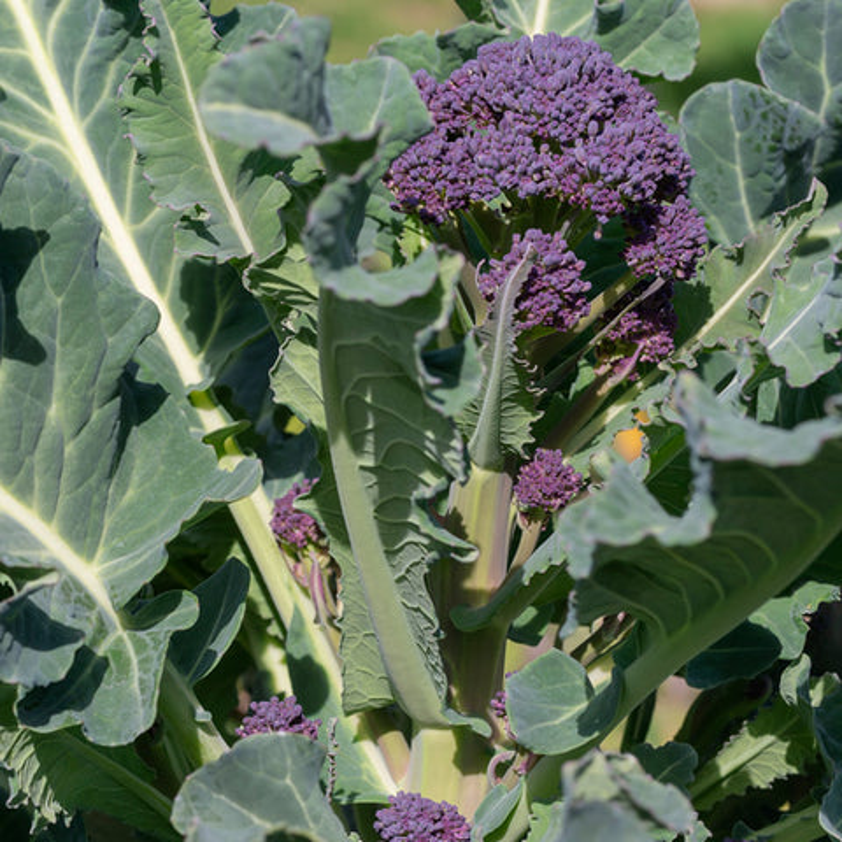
What's the length of the vector from the green leaf at column 392, row 485 to the purple sprouting broccoli at column 555, row 181? In inches, please. Just the number.
4.8
How long would the purple sprouting broccoli at column 555, row 181 be if I held it up to a ruler? In inches, please. Just the number.
5.0
How wide is the purple sprouting broccoli at column 555, row 181 from the gripper's point of view? In inches, please. Just the number.
3.4
Width of the thick green stem at column 449, row 767 greater than 2in? Answer yes or no.
no
